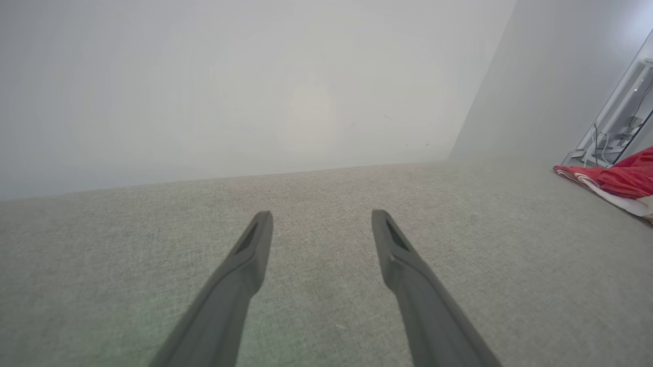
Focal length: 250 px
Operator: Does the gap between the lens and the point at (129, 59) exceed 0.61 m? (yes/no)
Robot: no
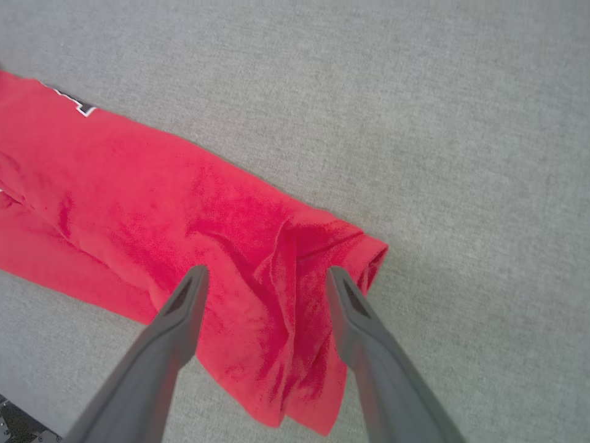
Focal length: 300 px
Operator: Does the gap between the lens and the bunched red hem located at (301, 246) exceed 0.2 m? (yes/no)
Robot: no
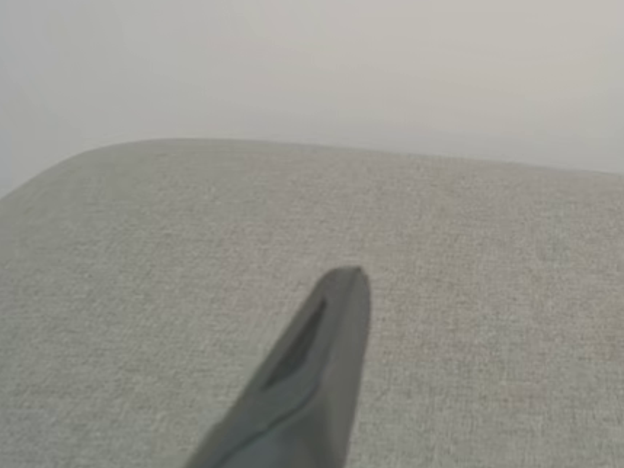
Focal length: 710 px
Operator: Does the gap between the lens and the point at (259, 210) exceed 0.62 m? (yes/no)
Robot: no
